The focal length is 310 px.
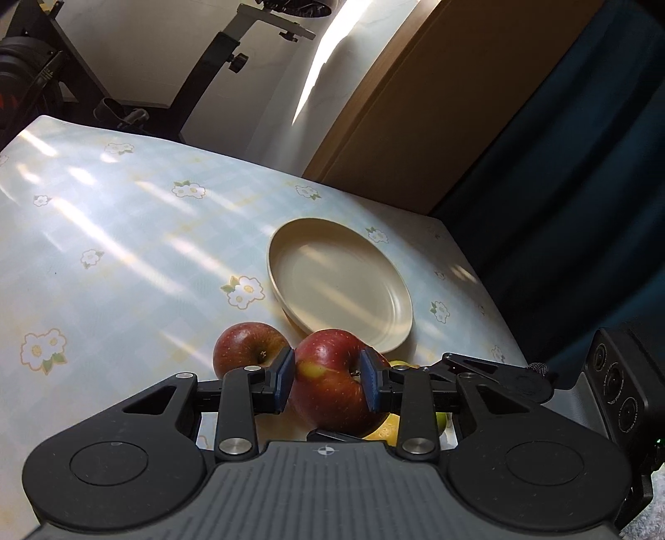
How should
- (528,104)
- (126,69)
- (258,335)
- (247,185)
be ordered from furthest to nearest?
1. (126,69)
2. (528,104)
3. (247,185)
4. (258,335)

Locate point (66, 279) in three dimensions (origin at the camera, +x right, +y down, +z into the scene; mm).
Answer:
(-237, -1, 210)

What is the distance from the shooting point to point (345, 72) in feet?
1.831

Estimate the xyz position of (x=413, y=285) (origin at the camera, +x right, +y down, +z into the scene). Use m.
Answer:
(0.137, 0.007, 0.483)

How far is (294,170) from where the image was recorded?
706 mm

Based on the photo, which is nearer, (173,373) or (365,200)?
(173,373)

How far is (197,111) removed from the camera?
0.903m

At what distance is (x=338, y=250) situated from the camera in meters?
0.430

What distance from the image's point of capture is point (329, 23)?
2.134ft

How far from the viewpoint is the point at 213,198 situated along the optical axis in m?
0.379

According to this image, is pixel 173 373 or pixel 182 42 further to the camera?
pixel 182 42

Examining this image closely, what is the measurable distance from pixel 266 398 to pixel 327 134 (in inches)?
22.73

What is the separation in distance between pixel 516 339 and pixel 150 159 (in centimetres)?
81.3

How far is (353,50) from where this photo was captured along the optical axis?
54.2 centimetres

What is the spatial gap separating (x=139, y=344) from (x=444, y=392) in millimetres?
234

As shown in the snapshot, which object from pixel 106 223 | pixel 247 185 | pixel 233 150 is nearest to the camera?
pixel 106 223

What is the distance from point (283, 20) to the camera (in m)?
0.536

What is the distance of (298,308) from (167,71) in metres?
0.958

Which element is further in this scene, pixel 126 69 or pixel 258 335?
pixel 126 69

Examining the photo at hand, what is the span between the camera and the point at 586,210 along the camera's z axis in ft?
1.589

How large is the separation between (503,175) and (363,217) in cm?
39.8

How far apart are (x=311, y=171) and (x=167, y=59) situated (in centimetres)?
68.9

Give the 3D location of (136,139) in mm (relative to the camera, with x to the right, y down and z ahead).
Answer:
(-292, -218, 375)
